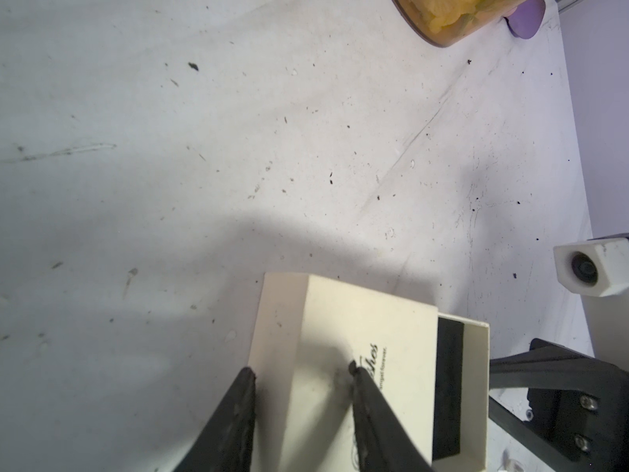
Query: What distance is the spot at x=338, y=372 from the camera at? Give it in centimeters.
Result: 9.3
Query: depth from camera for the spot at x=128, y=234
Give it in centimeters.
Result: 9.0
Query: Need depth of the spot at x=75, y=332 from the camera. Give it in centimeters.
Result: 8.1
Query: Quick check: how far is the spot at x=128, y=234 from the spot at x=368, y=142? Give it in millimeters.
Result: 136
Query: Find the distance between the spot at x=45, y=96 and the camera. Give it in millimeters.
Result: 80
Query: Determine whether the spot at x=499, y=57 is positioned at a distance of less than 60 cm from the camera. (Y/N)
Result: Y
